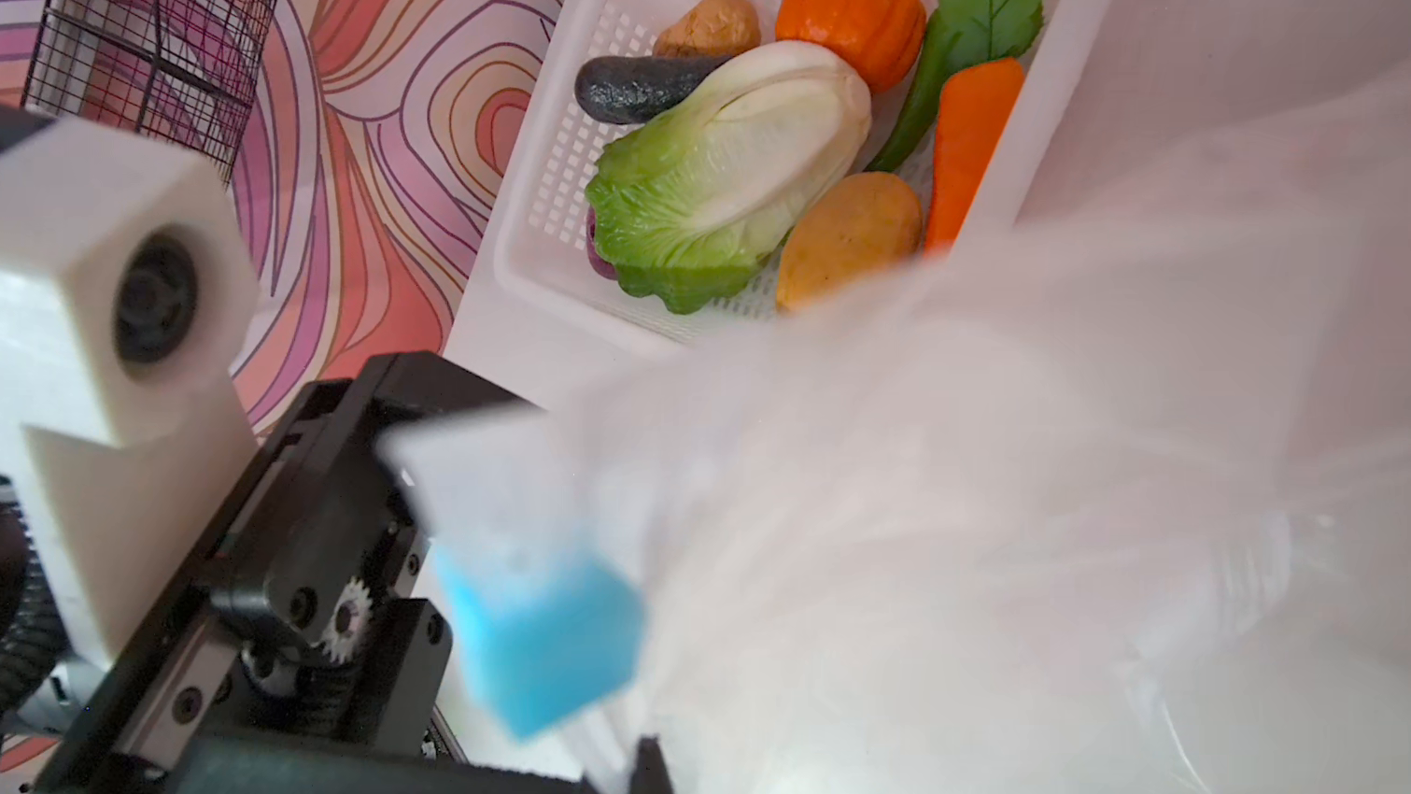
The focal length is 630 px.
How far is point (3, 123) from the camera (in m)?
0.08
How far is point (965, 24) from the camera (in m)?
0.31
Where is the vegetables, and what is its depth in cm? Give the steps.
Location: (734, 169)
Edge pixels: (610, 262), (864, 84)
Span in pixels = sqrt((864 - 610)^2 + (262 - 84)^2) = 310 px
Physical span ≈ 18.3 cm
Distance from the camera = focal length * physical span / span in pixels = 630 * 18.3 / 310 = 37.2 cm
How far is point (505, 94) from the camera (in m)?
0.76
